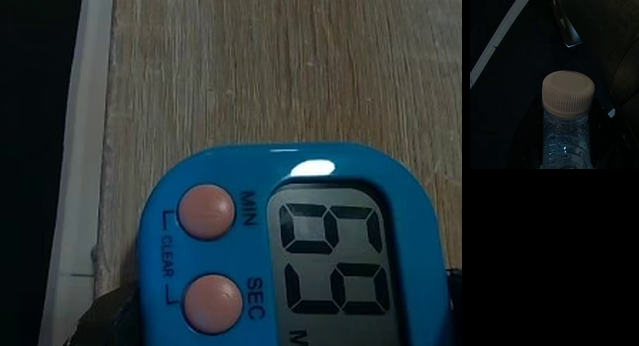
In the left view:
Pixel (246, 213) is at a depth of 98 mm.
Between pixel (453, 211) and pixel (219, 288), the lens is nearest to pixel (219, 288).
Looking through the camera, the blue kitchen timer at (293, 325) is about 93 mm away.
